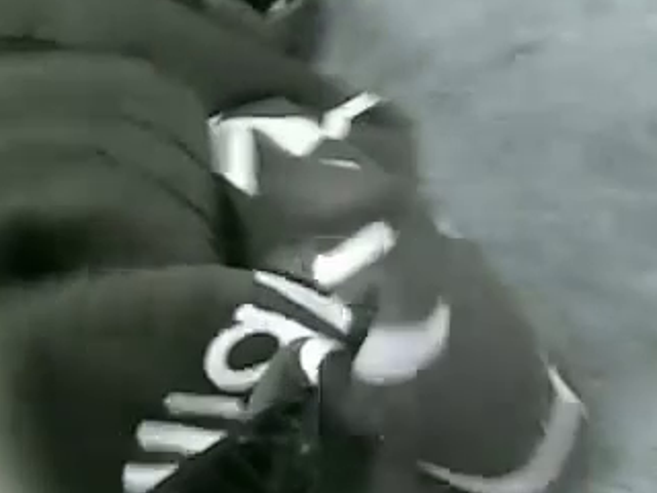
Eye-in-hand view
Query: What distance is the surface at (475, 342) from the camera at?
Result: 6.8 inches
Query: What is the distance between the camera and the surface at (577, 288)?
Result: 6.7 inches
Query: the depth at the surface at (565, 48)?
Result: 6.1 inches
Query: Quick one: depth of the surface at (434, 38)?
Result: 6.2 inches
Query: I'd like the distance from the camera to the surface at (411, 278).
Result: 6.6 inches
